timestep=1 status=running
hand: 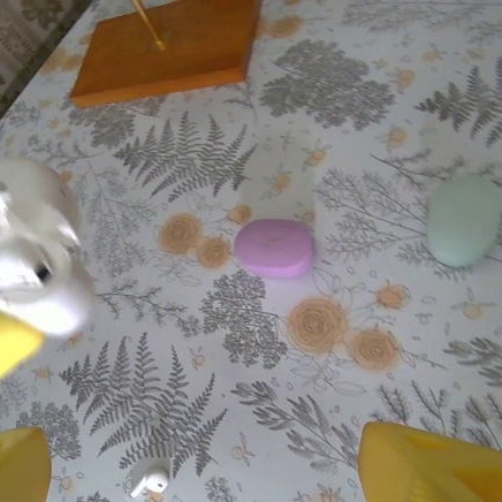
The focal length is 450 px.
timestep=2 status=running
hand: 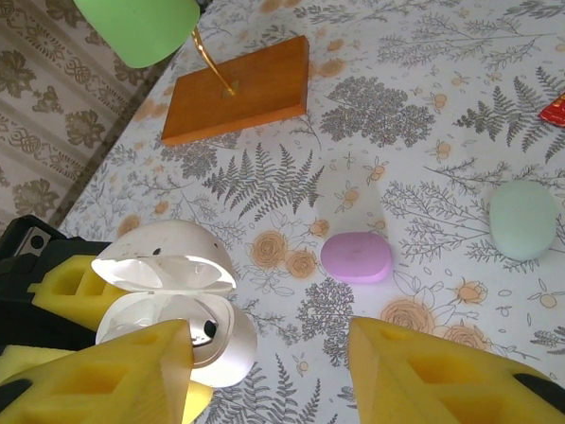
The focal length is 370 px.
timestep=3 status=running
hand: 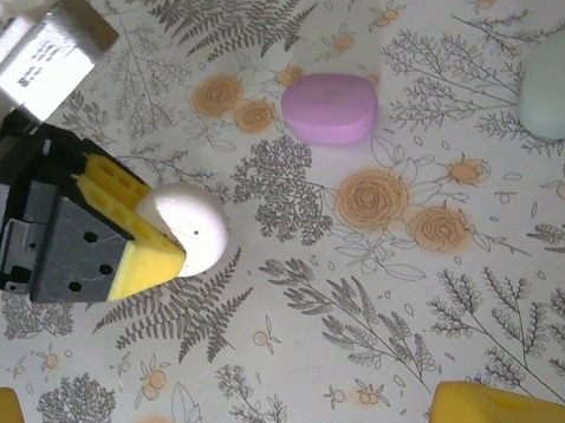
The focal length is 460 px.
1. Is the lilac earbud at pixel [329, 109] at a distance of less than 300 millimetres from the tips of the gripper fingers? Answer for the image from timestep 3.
yes
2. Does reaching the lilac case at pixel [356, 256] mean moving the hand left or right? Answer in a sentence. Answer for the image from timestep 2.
Relative to my fingers, the lilac case at pixel [356, 256] is on my right.
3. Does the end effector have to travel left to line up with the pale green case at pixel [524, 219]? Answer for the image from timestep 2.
no
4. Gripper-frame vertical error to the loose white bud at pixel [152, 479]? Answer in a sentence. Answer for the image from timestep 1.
In the wrist view, the vertical jog that puts the tool tip in line with the loose white bud at pixel [152, 479] is 194 millimetres down.
